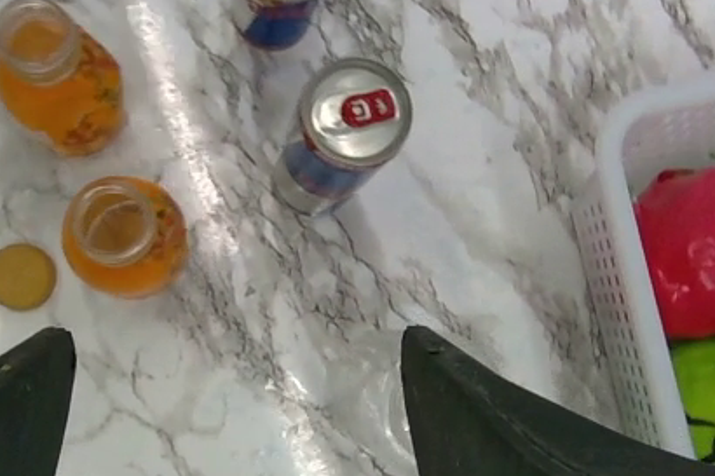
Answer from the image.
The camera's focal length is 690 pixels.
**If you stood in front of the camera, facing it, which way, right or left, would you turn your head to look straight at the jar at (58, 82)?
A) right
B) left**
A

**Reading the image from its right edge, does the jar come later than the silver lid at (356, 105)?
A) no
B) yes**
B

